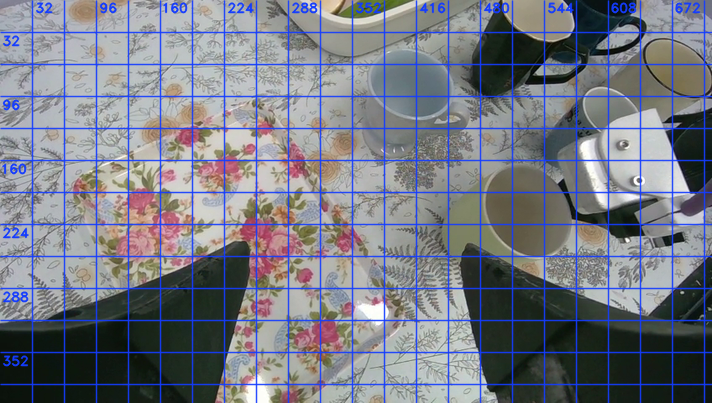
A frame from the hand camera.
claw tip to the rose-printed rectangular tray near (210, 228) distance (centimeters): 25.9
